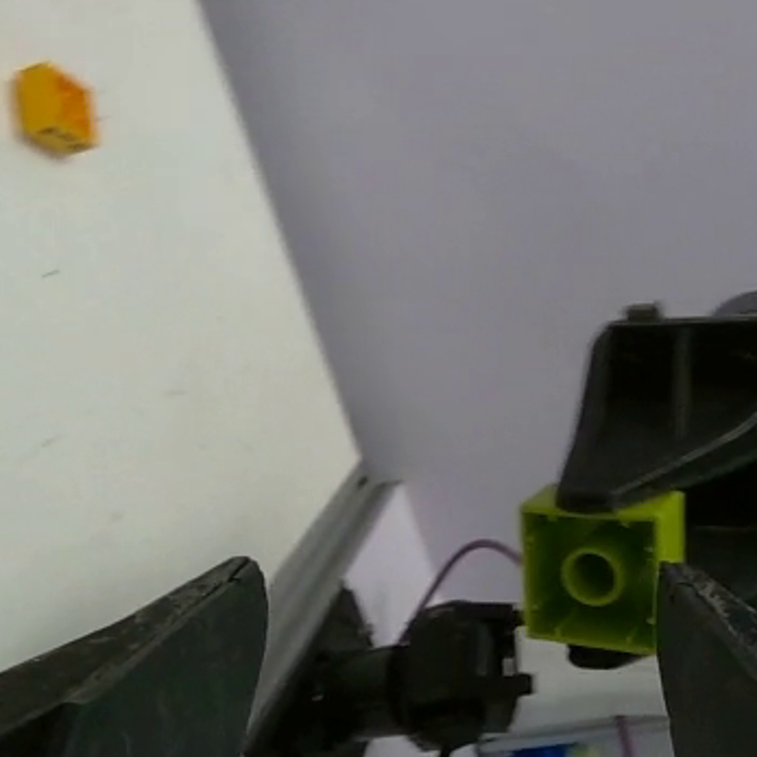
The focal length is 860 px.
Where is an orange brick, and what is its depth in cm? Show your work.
Position in the image: (53, 107)
Edge pixels: (49, 65), (59, 156)
Apparent size = √((59 - 49)² + (156 - 65)²) = 92 px
Real size ≈ 4.3 cm
Distance from the camera = focal length · real size / apparent size = 860 · 4.3 / 92 = 40.2 cm
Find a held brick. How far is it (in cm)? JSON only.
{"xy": [603, 570], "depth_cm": 19.9}
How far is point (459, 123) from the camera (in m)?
0.699
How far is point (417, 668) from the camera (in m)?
0.541
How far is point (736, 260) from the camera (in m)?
0.717
